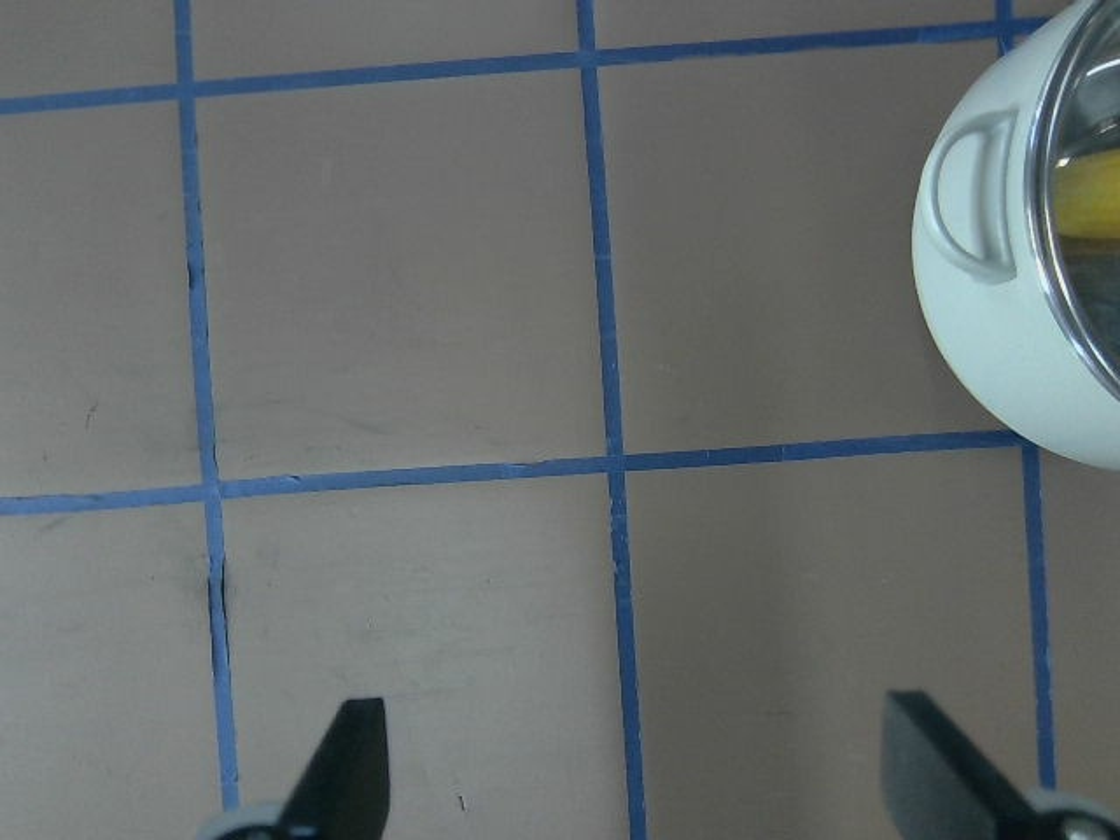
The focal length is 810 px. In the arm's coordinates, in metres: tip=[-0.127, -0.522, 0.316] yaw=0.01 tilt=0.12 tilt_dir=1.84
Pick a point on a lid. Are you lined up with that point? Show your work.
Lid: at (1075, 182)
Where the gripper would land: (604, 527)
Gap right in the picture ≈ 0.229 m
Gap up in the picture ≈ 0.173 m
Picture right, in the arm's axes = (cos(yaw), sin(yaw)) = (cos(0.01), sin(0.01)) = (1.000, 0.010)
Picture up, in the arm's axes = (-sin(yaw), cos(yaw)) = (-0.010, 1.000)
Move = gap right · picture right + gap up · picture up = 0.229 · (1.000, 0.010) + 0.173 · (-0.010, 1.000) = (0.227, 0.175) m
Goal = tip + move = (-0.127, -0.522) + (0.227, 0.175) = (0.100, -0.347) m
Distance to move = √(0.227² + 0.175²) = 0.287 m
Lined up (within 0.02 m)? 0.287 ≥ 0.02, so no
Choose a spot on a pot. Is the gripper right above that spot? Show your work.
Pot: at (1017, 217)
Where the gripper would land: (604, 527)
Gap right in the picture ≈ 0.174 m
Gap up in the picture ≈ 0.144 m
Picture right, in the arm's axes = (cos(yaw), sin(yaw)) = (cos(0.01), sin(0.01)) = (1.000, 0.010)
Picture up, in the arm's axes = (-sin(yaw), cos(yaw)) = (-0.010, 1.000)
Move = gap right · picture right + gap up · picture up = 0.174 · (1.000, 0.010) + 0.144 · (-0.010, 1.000) = (0.173, 0.146) m
Goal = tip + move = (-0.127, -0.522) + (0.173, 0.146) = (0.046, -0.376) m
Distance to move = √(0.173² + 0.146²) = 0.226 m
Lined up (within 0.02 m)? 0.226 ≥ 0.02, so no
